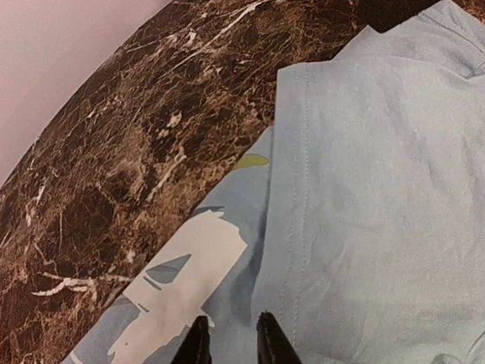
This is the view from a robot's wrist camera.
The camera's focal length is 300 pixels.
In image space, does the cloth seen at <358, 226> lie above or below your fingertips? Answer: above
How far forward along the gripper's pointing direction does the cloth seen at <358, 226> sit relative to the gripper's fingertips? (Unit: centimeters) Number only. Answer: 4.7
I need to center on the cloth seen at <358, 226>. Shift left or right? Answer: right
